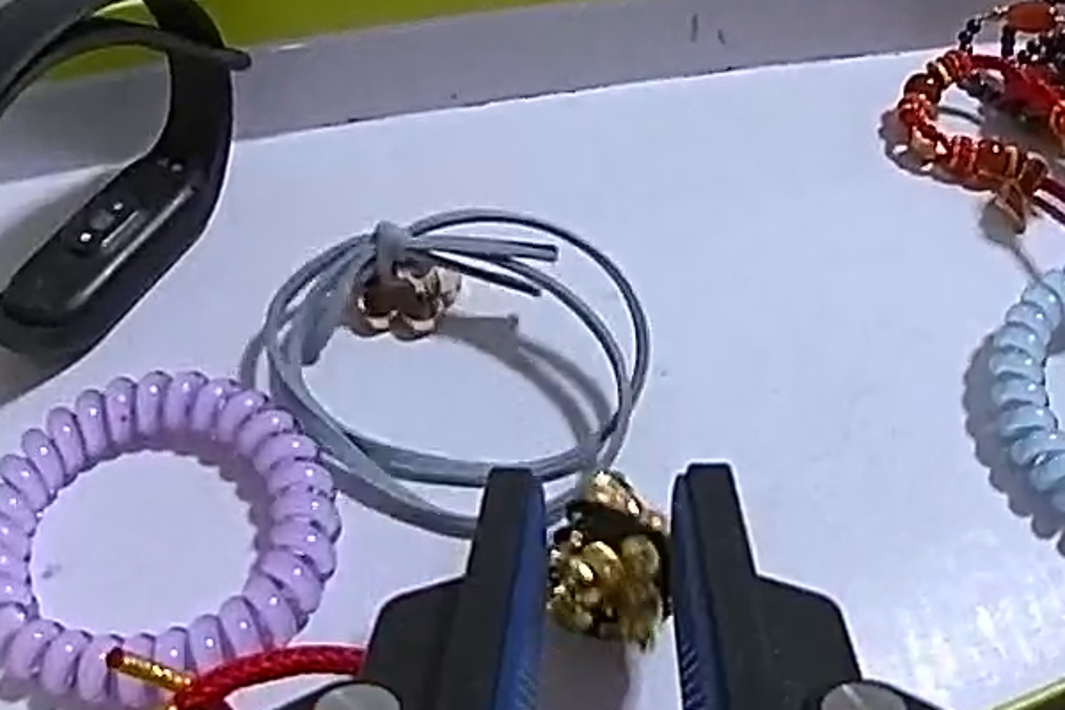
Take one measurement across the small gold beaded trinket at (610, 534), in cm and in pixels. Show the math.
Physical span ≈ 2.2 cm
Opposite edges: (605, 638), (614, 475)
Apparent span = √((614 - 605)² + (638 - 475)²) = 163 px
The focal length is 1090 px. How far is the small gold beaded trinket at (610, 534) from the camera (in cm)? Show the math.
Depth = focal length × physical span / apparent span = 1090 × 2.2 / 163 = 14.7 cm
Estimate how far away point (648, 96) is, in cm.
22.0
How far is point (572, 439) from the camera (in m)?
0.160
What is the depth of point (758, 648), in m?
0.086
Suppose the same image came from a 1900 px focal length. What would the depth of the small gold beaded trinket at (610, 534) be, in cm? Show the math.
Depth = focal length × physical span / apparent span = 1900 × 2.2 / 163 = 25.6 cm
